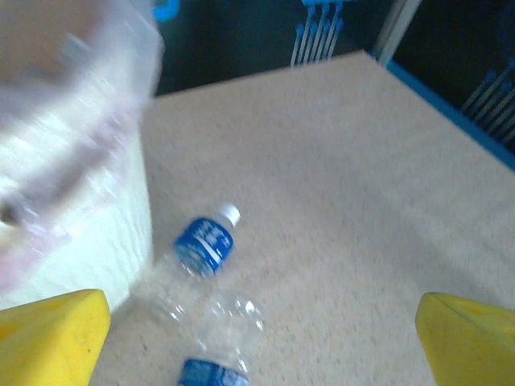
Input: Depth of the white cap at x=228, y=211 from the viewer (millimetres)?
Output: 408 millimetres
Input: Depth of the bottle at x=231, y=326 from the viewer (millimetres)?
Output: 369 millimetres
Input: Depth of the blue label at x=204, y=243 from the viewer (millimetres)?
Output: 359 millimetres
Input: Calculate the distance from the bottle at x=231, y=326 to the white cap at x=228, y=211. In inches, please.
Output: 5 inches
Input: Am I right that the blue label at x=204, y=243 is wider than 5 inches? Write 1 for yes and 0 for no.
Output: 0
